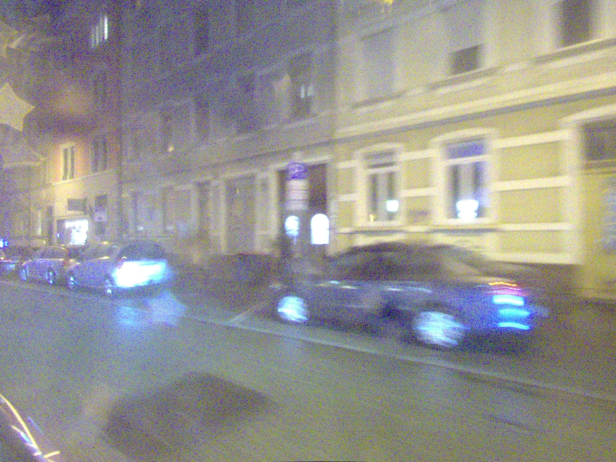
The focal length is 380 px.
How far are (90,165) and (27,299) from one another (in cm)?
1250

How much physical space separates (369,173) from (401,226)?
192 cm

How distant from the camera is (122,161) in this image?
792 inches

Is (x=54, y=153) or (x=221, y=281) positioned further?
(x=54, y=153)

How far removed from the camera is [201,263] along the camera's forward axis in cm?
1624

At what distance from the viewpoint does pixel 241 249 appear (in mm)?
14594

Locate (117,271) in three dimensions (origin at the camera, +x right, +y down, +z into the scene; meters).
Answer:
(-5.25, 1.09, 10.86)

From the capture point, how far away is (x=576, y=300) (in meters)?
7.62

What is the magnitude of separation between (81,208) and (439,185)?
2022cm

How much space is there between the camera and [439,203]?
960 centimetres

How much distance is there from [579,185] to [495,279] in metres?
4.72

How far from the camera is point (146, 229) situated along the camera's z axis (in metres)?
18.5

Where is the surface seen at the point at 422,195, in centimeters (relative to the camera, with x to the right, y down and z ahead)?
(299, -89, 988)

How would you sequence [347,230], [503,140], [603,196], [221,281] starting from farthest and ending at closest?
1. [221,281]
2. [347,230]
3. [503,140]
4. [603,196]

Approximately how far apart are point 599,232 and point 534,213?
1265 millimetres

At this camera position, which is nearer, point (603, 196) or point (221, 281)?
point (603, 196)

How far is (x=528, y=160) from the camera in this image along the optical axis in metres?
8.34

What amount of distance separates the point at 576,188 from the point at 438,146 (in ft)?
10.4

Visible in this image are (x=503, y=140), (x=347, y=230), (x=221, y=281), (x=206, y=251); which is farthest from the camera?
(x=206, y=251)

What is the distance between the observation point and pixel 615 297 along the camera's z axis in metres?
7.51

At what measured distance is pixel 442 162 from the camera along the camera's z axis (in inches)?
381

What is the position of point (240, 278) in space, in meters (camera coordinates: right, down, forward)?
(-2.46, 1.68, 14.28)

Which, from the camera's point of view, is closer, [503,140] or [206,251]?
[503,140]
